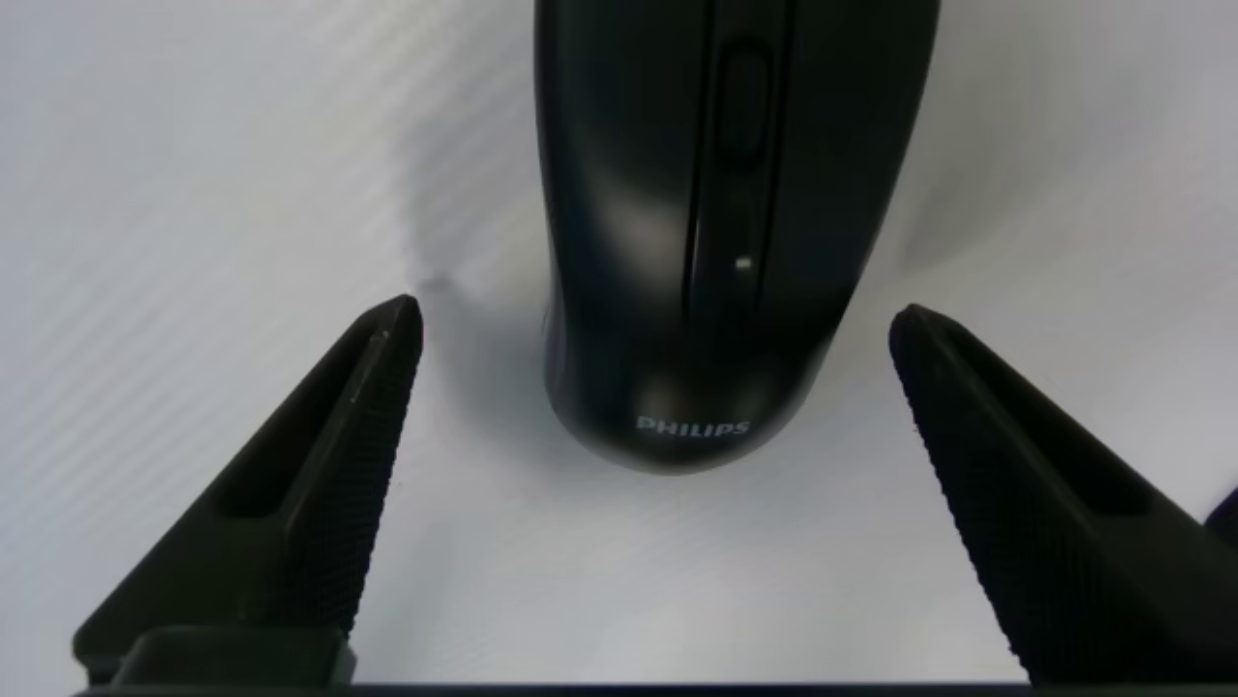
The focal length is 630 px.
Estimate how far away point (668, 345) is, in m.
0.10
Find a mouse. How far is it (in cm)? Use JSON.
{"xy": [728, 107], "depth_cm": 8.8}
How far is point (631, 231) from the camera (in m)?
0.10
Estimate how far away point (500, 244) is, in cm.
13.0
